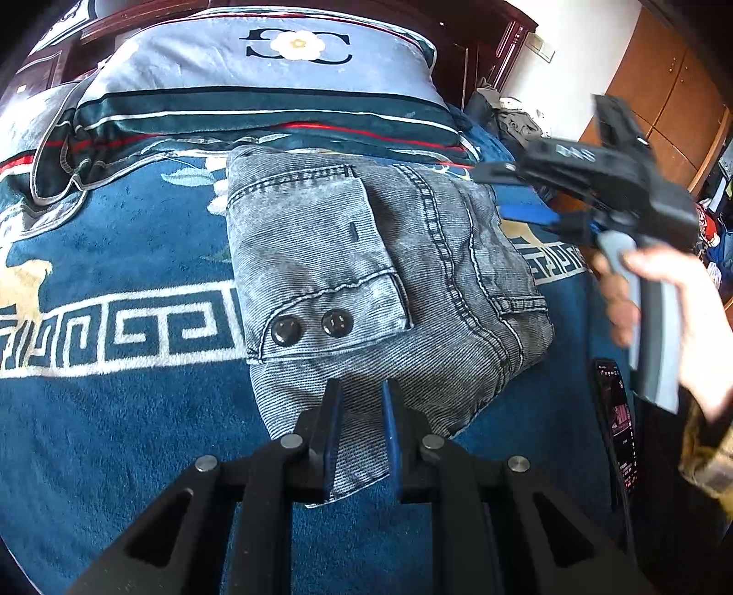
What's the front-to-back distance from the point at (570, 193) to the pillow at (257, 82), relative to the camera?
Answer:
Approx. 131 millimeters
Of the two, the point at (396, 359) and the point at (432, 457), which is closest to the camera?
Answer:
The point at (432, 457)
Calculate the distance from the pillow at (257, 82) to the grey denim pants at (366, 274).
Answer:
Approx. 361 millimeters
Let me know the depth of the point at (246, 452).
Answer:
Approx. 120 millimeters
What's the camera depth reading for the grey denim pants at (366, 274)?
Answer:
Approx. 134 millimeters
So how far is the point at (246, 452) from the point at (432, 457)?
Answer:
Approx. 96 millimeters
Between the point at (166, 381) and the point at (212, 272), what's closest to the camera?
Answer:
The point at (166, 381)
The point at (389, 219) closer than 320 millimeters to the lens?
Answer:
Yes
